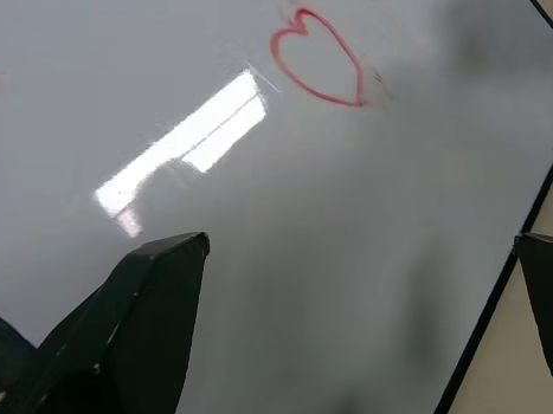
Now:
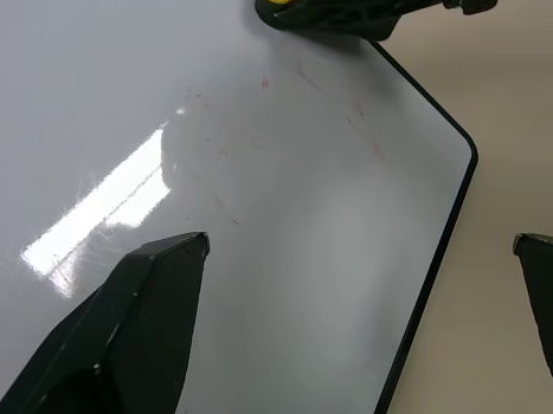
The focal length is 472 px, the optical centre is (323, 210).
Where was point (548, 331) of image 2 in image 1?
on the gripper
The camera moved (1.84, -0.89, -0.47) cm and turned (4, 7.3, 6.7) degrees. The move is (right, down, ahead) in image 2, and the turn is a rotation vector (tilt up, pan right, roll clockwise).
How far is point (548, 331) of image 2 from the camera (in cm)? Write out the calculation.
Same point in image 1: it moves with the camera, so can't triangulate
Estimated depth ≈ 9.0 cm
